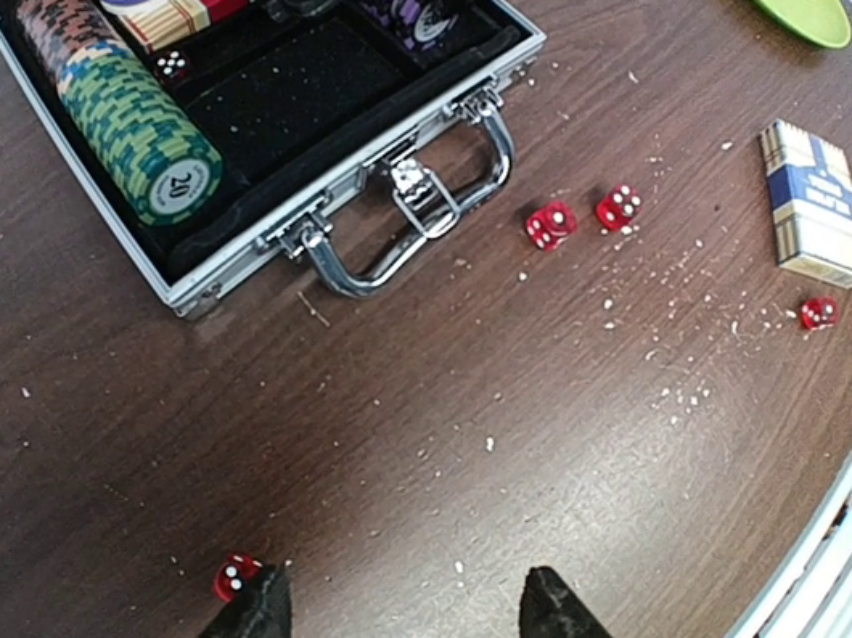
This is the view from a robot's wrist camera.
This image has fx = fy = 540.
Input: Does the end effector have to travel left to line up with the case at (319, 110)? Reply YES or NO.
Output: YES.
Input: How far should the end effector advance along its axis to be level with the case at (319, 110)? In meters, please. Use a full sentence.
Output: The along-axis distance from the fingertips to the case at (319, 110) works out to 0.188m.
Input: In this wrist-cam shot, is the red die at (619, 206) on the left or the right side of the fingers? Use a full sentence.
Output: Relative to the gripper, the red die at (619, 206) is on the right.
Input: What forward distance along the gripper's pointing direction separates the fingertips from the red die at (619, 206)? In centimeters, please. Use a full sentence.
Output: The approach depth from the fingertips to the red die at (619, 206) is about 16.5cm.
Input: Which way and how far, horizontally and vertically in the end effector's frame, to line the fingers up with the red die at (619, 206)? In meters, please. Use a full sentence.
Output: The alignment correction needed for the red die at (619, 206) in the gripper's own frame is 0.096m to the right and 0.037m up.
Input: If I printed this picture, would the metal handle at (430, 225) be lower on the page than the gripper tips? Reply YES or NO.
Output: NO.
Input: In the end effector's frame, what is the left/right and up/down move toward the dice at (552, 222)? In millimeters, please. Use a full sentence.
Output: To center the dice at (552, 222) on the tool axis, the gripper moves 62mm to the right and 31mm up.
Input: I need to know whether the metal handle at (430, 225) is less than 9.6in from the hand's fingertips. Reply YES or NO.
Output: YES.
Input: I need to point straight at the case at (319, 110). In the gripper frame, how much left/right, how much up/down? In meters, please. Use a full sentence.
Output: Aligning the claw with the case at (319, 110) in the tool frame takes 0.039m to the left and 0.075m up.
